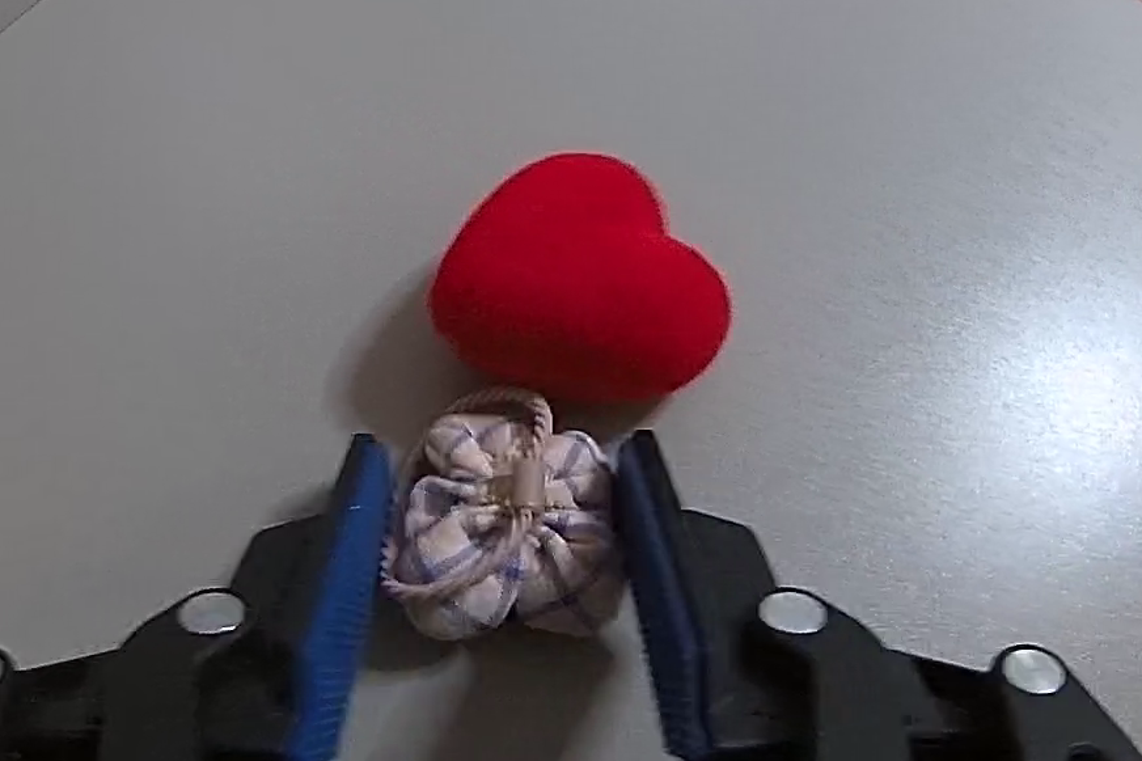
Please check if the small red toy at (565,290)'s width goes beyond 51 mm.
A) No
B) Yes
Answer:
A)
